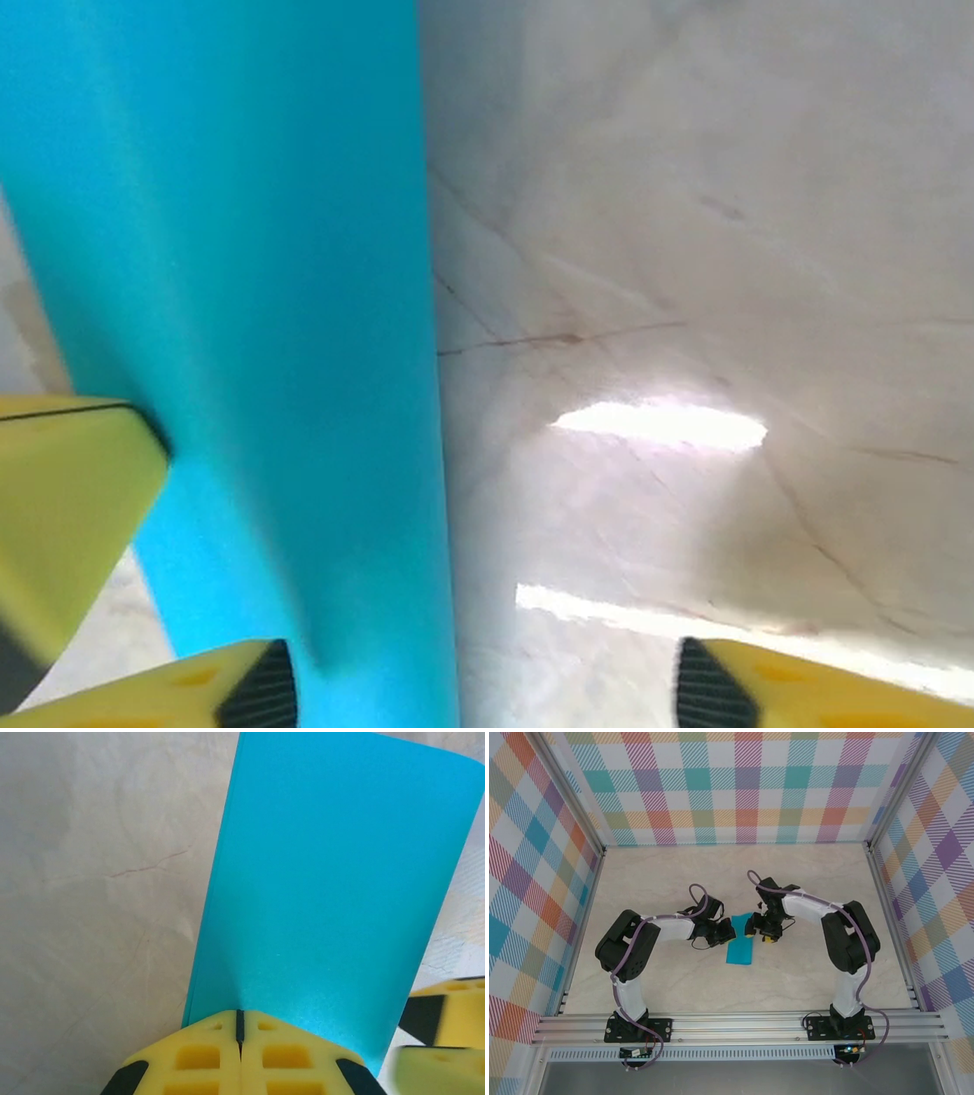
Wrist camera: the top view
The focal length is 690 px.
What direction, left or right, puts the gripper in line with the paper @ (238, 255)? Left.
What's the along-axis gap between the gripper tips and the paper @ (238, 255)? About 2.5cm.
